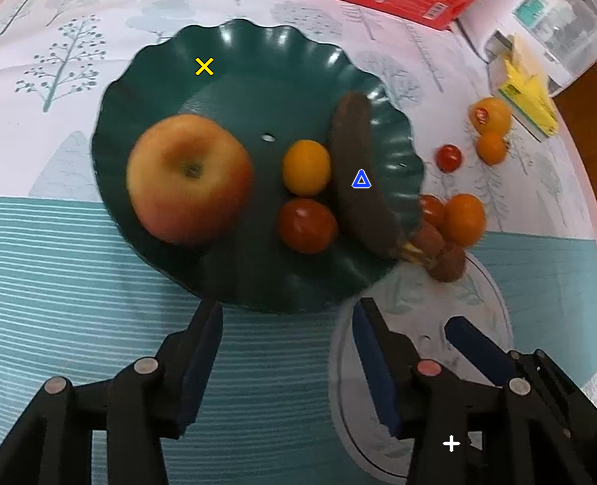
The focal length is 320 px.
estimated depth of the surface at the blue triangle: 20 centimeters.
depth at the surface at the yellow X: 22 centimeters.
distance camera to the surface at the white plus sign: 5 centimeters.
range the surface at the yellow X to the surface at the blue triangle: 15 centimeters.
